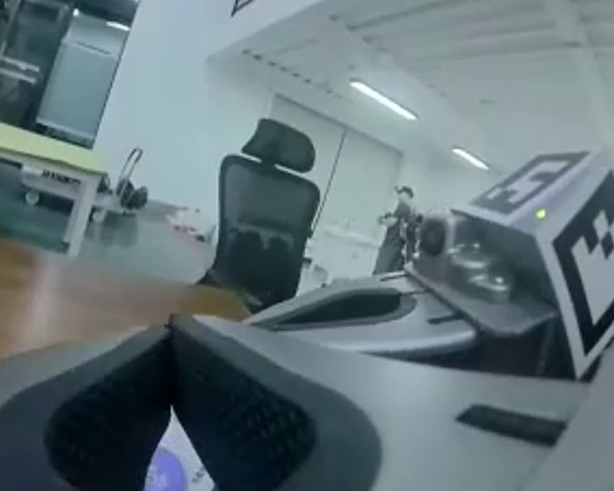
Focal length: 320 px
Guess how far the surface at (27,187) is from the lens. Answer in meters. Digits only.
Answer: 2.17
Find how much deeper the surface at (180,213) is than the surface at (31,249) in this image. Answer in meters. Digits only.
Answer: 3.62
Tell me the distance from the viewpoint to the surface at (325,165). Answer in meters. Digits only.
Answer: 5.45
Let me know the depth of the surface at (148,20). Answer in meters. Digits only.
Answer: 3.01
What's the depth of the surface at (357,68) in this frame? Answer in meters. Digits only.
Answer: 3.58
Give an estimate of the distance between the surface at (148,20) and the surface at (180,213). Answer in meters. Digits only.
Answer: 2.58
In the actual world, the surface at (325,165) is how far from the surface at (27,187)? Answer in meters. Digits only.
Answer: 4.40
